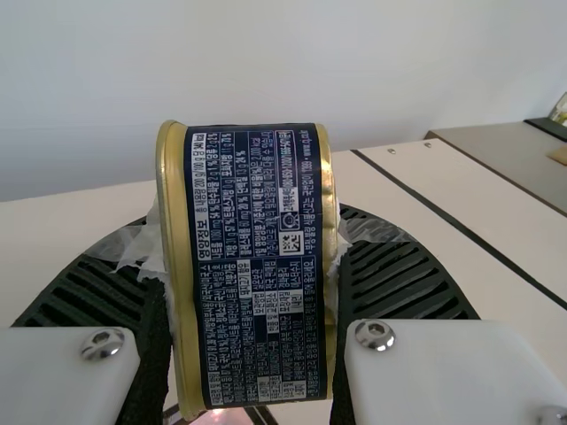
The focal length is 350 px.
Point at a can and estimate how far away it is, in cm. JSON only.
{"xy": [246, 198], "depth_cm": 9.4}
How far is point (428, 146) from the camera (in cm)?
64.8
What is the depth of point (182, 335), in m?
0.097
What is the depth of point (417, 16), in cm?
48.8
